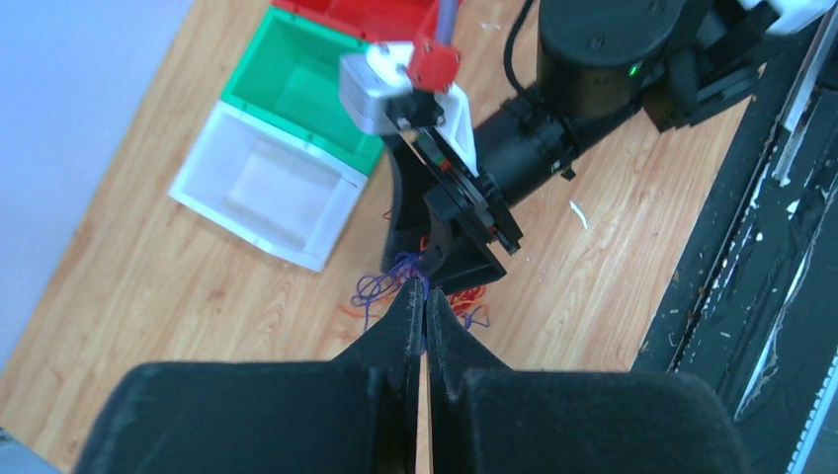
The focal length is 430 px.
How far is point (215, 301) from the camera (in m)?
0.53
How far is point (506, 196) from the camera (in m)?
0.26
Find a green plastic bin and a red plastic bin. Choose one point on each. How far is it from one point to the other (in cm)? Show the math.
Green plastic bin: pixel (281, 89), depth ~ 53.8 cm
Red plastic bin: pixel (377, 20), depth ~ 53.3 cm
Difference across the image ~ 14.9 cm
Depth difference = 53.8 - 53.3 = 0.5 cm
Distance = sqrt(difference across the image**2 + depth difference**2) = sqrt(14.9**2 + 0.5**2) = 14.9 cm
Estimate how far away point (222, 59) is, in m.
0.57
